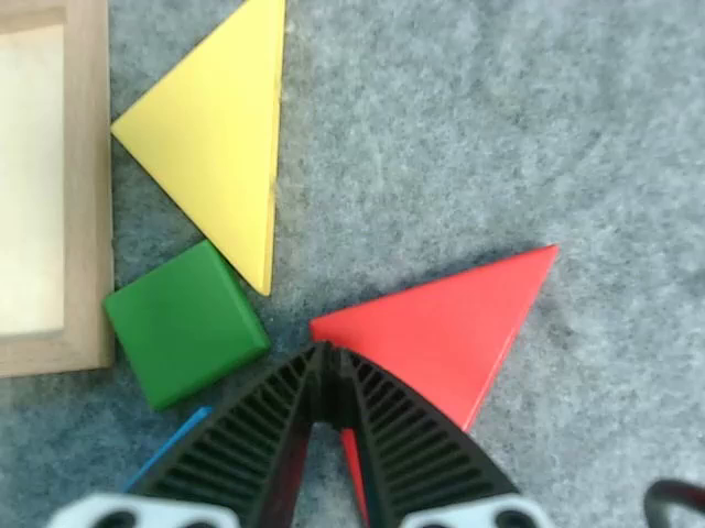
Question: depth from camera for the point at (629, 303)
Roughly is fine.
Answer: Approximately 0.13 meters.

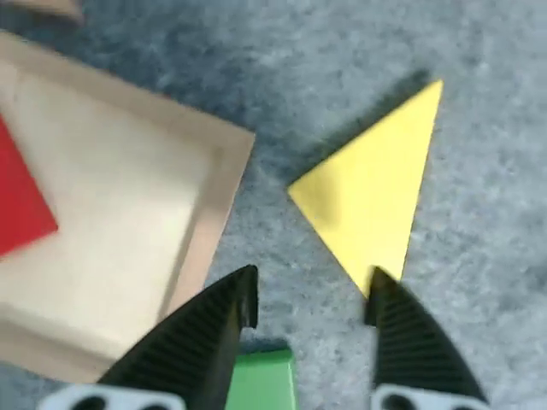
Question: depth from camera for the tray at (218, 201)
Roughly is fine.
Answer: Approximately 0.15 meters.

